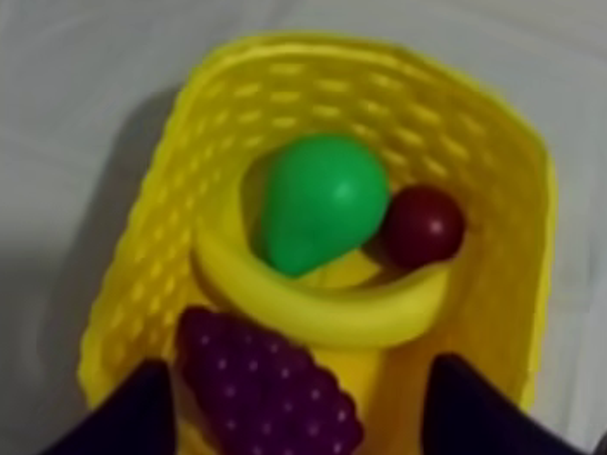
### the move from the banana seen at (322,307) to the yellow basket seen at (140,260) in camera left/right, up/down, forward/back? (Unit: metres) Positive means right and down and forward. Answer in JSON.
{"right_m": -0.086, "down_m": -0.031, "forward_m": -0.066}

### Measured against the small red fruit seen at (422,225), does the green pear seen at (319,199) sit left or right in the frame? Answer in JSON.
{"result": "left"}

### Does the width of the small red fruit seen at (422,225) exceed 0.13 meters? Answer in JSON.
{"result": false}

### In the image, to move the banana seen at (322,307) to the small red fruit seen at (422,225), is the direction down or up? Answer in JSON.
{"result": "up"}

